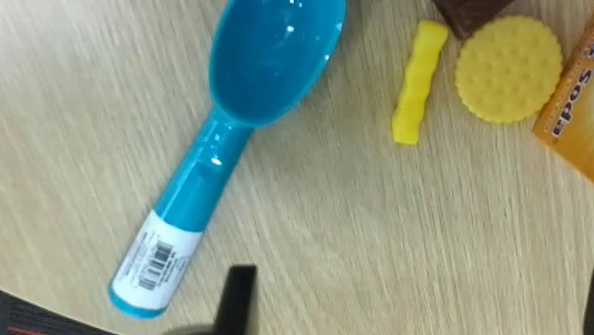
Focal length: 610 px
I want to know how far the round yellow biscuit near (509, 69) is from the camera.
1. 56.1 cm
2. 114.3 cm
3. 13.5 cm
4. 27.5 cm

4

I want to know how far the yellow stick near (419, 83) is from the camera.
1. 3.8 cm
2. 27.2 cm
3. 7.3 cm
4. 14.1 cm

2

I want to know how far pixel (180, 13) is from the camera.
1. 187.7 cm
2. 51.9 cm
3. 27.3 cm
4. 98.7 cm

3

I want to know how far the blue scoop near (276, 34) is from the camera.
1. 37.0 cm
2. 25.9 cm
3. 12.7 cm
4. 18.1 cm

2

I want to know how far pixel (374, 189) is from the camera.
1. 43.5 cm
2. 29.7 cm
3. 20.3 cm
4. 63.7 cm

2

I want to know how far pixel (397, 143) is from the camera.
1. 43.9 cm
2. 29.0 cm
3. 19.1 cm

2

